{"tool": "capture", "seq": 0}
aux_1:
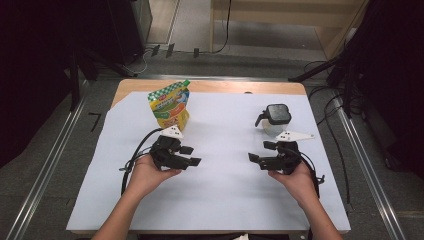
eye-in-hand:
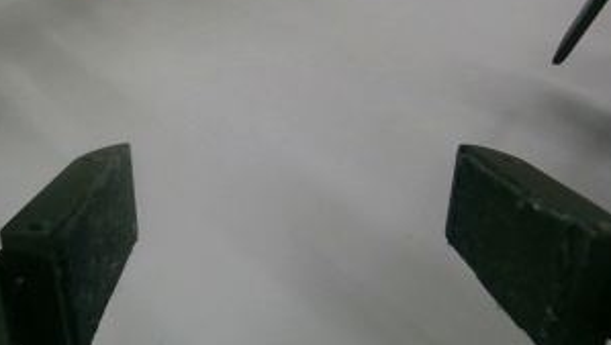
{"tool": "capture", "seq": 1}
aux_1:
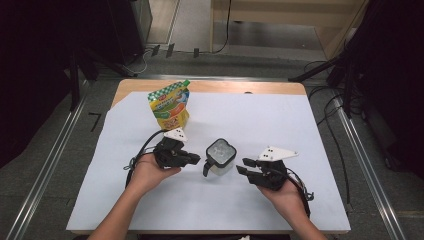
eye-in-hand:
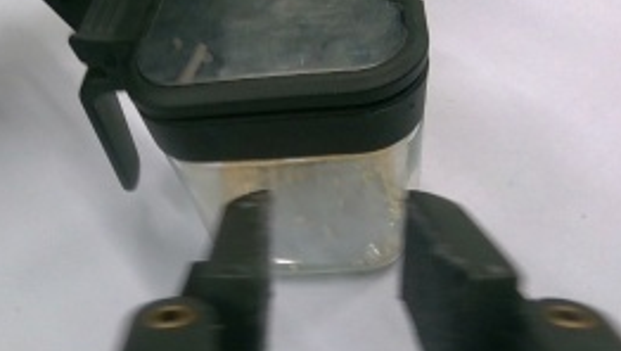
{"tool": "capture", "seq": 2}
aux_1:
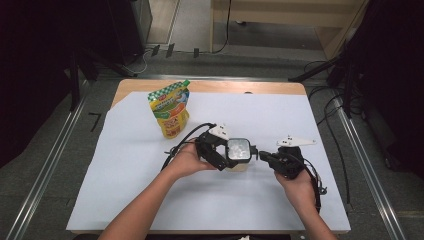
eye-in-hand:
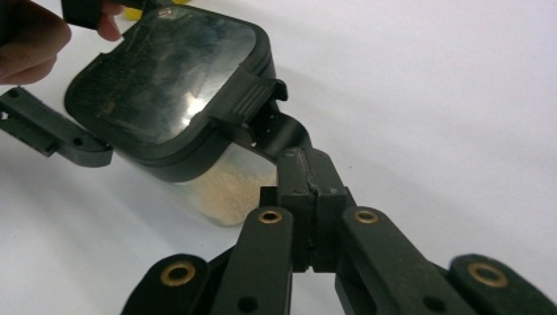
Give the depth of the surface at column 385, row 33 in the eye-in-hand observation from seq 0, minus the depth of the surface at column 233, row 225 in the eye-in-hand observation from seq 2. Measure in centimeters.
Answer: 6.4
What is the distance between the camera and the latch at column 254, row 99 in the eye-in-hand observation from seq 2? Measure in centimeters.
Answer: 10.2
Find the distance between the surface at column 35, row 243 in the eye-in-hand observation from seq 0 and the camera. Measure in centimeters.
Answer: 6.1
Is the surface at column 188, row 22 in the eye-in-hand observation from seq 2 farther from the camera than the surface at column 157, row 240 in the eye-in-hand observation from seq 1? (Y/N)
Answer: N
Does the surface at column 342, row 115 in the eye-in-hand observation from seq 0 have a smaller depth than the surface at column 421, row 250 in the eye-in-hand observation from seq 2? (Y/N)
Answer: N
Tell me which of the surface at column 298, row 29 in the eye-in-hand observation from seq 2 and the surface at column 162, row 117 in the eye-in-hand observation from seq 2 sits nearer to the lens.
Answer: surface at column 162, row 117 in the eye-in-hand observation from seq 2
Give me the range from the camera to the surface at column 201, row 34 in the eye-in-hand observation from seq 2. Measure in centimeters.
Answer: 12.1
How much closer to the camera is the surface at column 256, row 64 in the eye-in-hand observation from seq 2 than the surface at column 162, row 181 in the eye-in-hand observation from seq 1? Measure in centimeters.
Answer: 10.7
